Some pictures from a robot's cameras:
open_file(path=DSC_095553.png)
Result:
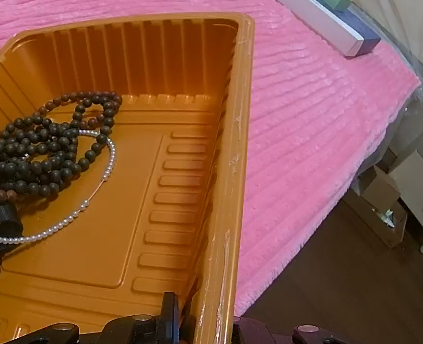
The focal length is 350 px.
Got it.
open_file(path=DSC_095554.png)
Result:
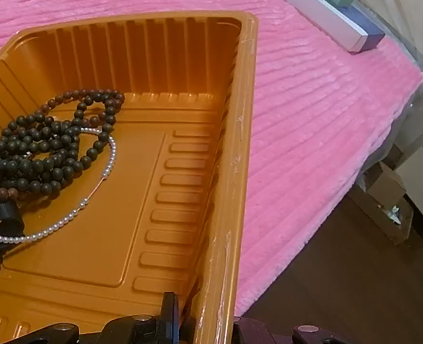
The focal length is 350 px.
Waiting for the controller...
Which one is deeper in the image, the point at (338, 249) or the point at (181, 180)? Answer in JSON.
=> {"value": "point at (338, 249)"}
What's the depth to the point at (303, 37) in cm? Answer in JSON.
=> {"value_cm": 62.5}
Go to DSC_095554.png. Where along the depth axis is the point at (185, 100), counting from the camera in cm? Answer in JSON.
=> {"value_cm": 25.7}
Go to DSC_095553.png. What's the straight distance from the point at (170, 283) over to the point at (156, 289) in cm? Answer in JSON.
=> {"value_cm": 0.8}
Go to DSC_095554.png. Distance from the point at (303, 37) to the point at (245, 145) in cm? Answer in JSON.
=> {"value_cm": 56.0}
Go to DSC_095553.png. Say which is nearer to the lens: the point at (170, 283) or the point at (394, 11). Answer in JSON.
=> {"value": "point at (170, 283)"}
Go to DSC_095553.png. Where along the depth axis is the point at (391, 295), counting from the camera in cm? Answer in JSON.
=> {"value_cm": 110.5}
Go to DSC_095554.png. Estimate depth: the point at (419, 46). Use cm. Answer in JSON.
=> {"value_cm": 123.3}
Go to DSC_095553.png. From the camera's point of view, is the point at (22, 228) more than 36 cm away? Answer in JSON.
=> {"value": false}
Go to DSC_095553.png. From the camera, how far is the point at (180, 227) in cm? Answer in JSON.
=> {"value_cm": 20.2}
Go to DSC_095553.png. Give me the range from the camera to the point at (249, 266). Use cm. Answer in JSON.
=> {"value_cm": 27.7}
